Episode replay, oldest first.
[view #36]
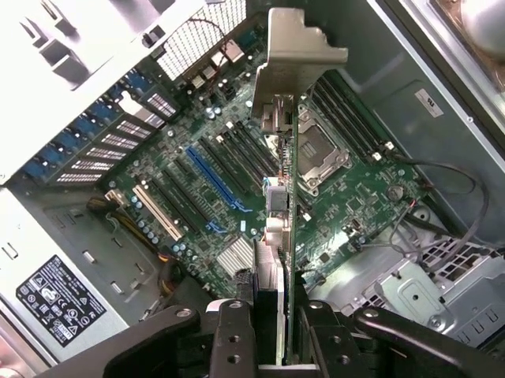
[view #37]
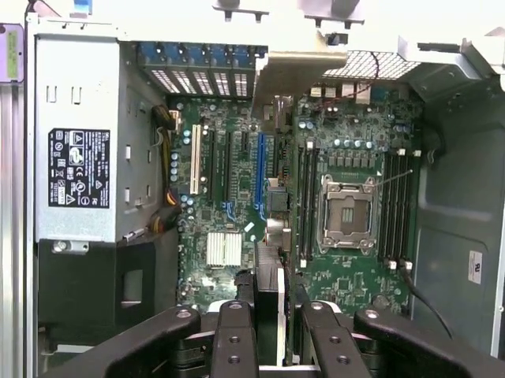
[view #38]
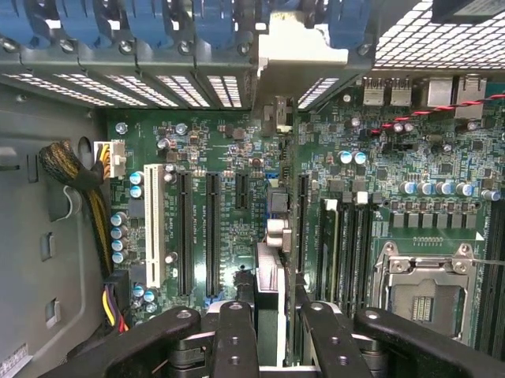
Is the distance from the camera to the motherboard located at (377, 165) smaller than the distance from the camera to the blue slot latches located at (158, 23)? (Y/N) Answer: N.
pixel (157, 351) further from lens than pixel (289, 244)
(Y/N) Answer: N.
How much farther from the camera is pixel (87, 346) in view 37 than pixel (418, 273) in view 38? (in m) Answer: 0.048
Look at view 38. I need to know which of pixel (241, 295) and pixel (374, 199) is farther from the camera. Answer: pixel (374, 199)
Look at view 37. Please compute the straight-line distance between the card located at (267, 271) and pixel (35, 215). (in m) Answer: 0.220
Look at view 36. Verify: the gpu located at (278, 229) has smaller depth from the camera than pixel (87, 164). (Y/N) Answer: Y.
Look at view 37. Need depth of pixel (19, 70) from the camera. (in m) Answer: 0.402
